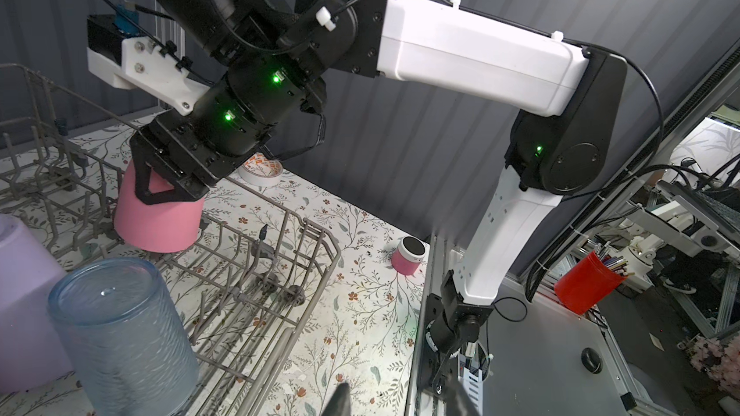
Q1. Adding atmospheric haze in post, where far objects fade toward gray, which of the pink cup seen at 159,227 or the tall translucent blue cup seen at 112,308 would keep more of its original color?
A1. The tall translucent blue cup.

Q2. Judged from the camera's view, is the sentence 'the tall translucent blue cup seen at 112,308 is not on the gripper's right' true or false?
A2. True.

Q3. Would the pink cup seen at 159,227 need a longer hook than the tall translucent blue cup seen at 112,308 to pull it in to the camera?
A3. Yes.

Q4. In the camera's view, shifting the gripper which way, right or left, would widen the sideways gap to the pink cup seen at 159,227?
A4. Right.

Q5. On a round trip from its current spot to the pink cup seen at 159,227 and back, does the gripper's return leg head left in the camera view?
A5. No.

